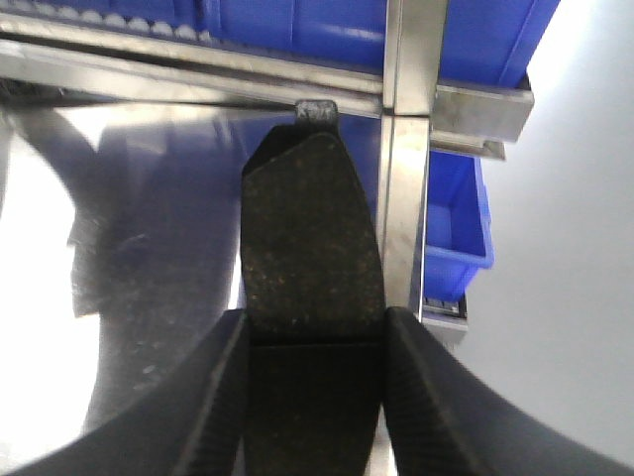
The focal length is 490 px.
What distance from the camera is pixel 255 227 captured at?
0.369ft

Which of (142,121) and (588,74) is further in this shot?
(588,74)

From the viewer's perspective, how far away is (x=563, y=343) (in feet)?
4.264

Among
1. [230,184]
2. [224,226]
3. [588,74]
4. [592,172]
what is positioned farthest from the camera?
[588,74]

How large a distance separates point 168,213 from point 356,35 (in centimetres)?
34.1

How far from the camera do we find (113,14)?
0.727 m

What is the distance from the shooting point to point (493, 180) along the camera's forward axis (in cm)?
170.6

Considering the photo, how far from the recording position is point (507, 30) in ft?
2.011

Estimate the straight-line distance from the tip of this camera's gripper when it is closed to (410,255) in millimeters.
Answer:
369

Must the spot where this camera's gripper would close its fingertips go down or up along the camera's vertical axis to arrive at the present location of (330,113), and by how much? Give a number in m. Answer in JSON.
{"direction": "up", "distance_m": 0.061}

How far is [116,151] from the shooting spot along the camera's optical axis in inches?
23.01

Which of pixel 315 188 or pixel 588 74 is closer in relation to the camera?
pixel 315 188

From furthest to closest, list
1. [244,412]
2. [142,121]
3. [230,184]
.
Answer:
[142,121]
[230,184]
[244,412]

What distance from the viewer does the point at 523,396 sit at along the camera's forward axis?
4.014ft

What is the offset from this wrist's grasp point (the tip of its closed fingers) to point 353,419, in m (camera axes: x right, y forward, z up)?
(0.009, 0.003, -0.019)

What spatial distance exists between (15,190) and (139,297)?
0.223 metres

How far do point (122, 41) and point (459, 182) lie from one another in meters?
0.921

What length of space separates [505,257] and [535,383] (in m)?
0.372

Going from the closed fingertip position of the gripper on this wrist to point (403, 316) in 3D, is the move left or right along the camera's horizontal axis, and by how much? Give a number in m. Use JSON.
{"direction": "right", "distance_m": 0.020}

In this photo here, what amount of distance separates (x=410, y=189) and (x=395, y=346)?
0.426 meters

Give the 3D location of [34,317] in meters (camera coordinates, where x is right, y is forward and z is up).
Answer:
(-0.243, 0.427, -0.082)

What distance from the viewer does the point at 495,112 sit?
0.646m

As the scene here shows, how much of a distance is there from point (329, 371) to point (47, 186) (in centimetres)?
52.4

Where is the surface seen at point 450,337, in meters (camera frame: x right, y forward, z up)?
(0.355, 1.292, -0.302)

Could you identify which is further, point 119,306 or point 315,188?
point 119,306

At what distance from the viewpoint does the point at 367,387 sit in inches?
4.66

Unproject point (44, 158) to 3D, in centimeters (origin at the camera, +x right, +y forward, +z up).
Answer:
(-31.7, 57.7, 7.6)
